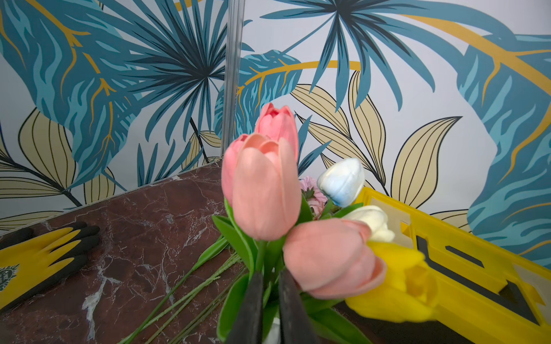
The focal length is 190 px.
> how far is the white tulip at pixel <341, 181> off the gripper centerline, left or right? Report lengths in m.
right 0.057 m
> What's the planar correction from the current tool axis to the bloom at pixel <267, 197>? Report lengths in m.
left 0.002 m / up 0.043 m
> Is the gripper lined up with the pink tulip at pixel <276, 124> to within 0.04 m?
no
> How far away from the viewer does the pink tulip at pixel <276, 124> sit? Report lengths in m.
roughly 0.128 m
